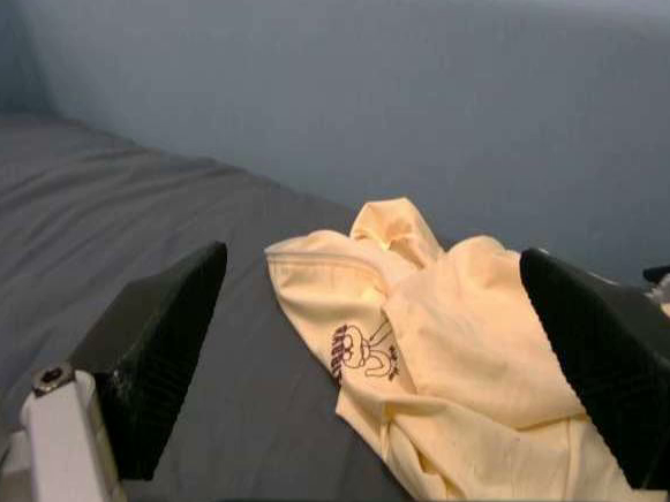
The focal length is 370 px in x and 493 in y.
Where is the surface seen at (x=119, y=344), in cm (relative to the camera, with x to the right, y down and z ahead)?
(-4.6, 1.5, 8.0)

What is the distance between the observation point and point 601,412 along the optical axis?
8.9cm

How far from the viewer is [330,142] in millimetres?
806

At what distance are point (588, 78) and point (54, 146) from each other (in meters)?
1.017

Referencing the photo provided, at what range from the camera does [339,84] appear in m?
0.768

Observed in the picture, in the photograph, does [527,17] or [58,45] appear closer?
[527,17]

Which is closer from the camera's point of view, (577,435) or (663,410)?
(663,410)

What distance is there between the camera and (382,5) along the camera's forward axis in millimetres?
708

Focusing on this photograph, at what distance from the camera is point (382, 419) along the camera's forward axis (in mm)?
348

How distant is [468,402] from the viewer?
333mm

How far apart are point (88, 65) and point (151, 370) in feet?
3.675

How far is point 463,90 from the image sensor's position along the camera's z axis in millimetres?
698

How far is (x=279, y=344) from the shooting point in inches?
16.81

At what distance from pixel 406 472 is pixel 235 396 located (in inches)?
6.86

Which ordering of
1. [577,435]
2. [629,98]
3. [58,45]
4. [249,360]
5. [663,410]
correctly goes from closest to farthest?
1. [663,410]
2. [577,435]
3. [249,360]
4. [629,98]
5. [58,45]

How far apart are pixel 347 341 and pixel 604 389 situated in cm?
32.3

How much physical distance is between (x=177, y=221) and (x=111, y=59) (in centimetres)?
55.9

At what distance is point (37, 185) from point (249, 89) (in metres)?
0.414

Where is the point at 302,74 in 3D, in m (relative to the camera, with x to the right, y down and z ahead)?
(-0.068, -0.277, 0.787)

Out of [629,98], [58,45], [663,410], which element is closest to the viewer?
[663,410]

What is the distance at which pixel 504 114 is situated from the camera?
0.685 m

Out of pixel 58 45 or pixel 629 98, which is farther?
pixel 58 45

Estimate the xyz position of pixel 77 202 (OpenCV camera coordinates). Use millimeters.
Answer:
(-404, -57, 591)
